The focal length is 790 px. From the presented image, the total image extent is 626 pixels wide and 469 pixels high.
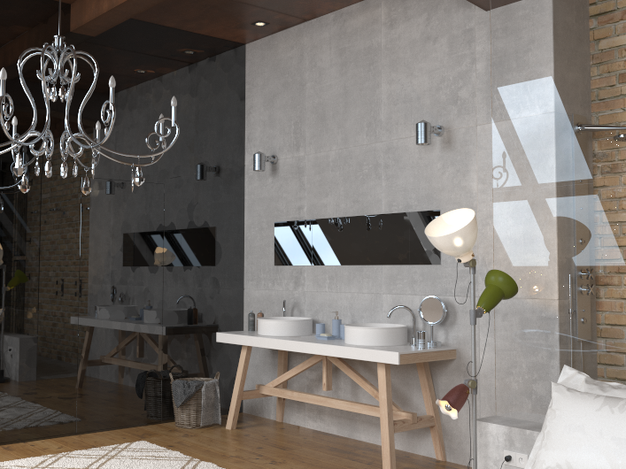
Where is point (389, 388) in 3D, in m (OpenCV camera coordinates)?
(0.49, 0.99, 5.11)

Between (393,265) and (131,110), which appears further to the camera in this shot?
(131,110)

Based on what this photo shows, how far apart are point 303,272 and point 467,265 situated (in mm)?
2699

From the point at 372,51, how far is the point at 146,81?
1932 millimetres

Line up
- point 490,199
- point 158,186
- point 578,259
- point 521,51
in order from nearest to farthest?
point 578,259 < point 521,51 < point 490,199 < point 158,186

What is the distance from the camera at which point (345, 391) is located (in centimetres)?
607

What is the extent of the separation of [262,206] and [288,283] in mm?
767

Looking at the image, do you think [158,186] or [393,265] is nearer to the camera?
[393,265]

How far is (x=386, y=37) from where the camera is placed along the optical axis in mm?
5859

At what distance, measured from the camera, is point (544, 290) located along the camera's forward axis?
160 inches

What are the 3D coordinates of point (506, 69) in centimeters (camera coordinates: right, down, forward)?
(105, -90, 429)

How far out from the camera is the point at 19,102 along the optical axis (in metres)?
5.81

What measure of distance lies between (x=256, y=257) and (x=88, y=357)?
1.71 m

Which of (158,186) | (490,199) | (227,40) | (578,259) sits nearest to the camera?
(578,259)

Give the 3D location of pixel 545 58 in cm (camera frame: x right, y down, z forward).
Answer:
(121, -92, 411)

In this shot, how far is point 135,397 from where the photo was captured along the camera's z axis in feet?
20.9

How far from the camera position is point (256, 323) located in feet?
22.8

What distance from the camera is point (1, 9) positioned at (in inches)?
226

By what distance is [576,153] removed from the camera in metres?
3.96

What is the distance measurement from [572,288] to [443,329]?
1521mm

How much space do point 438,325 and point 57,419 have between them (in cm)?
295

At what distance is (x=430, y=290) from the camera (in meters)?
5.46

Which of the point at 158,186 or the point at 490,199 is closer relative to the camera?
the point at 490,199
